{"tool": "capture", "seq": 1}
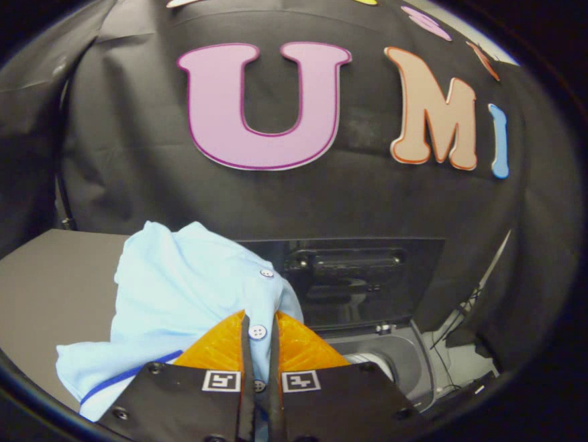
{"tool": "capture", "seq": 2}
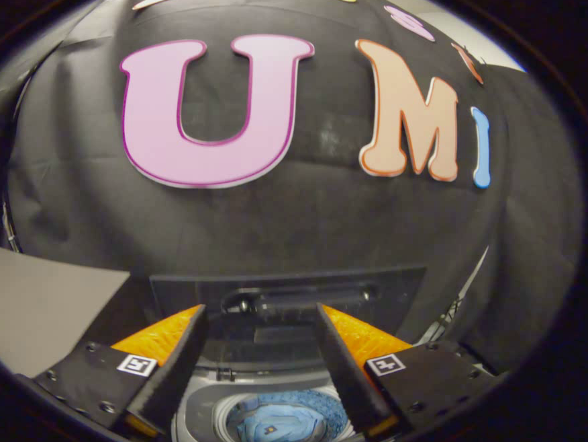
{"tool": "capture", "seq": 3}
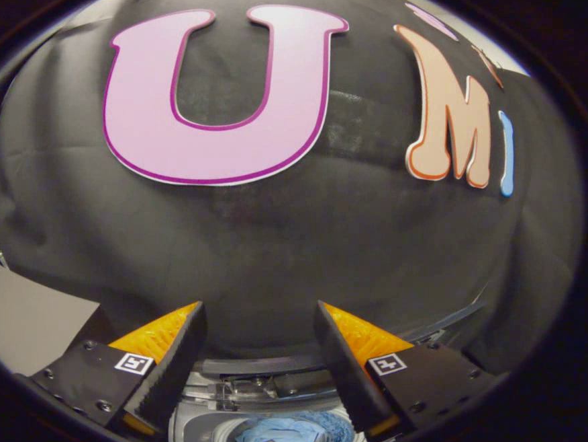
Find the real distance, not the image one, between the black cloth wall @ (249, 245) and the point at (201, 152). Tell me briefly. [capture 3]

They're about 0.133 meters apart.

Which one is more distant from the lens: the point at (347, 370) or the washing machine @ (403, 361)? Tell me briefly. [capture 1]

Farther: the washing machine @ (403, 361)

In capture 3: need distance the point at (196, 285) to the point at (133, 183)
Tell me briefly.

Somewhere around 0.172 meters.

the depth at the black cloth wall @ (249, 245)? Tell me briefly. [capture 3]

Its depth is about 0.255 meters.

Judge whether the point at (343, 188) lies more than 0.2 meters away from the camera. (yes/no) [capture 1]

yes

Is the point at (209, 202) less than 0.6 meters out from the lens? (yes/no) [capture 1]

yes

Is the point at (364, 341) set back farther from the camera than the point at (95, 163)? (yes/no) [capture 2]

no

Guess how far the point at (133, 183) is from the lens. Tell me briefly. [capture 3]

Its depth is about 0.200 meters.

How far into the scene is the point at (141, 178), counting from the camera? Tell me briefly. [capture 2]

Around 0.289 meters.

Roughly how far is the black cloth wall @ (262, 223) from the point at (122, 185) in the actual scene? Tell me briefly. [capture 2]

~0.256 meters

